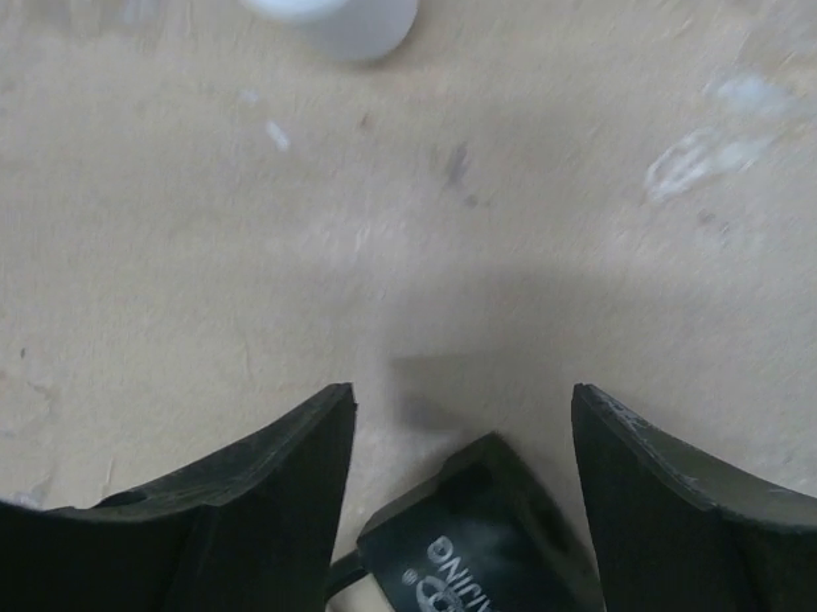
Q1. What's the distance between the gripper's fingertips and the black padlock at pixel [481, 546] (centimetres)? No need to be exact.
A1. around 4 cm

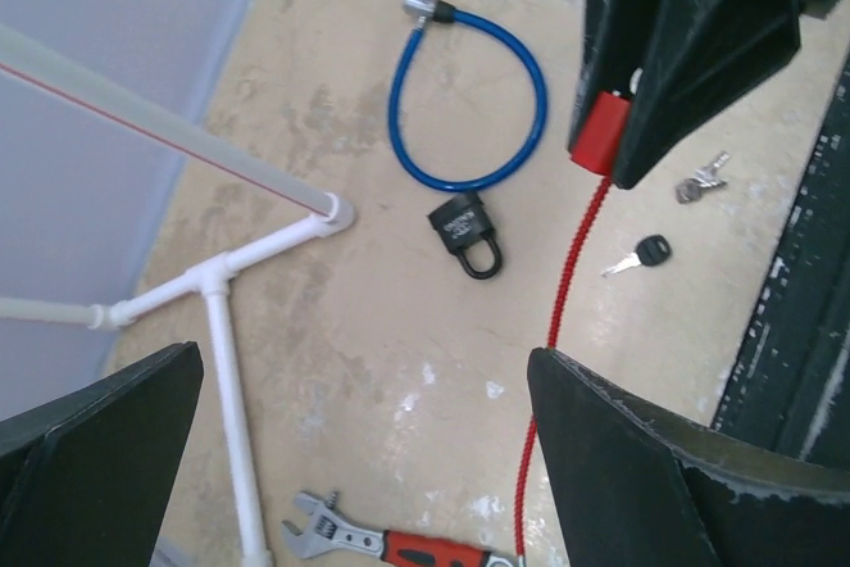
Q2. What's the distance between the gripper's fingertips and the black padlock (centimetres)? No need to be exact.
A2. around 42 cm

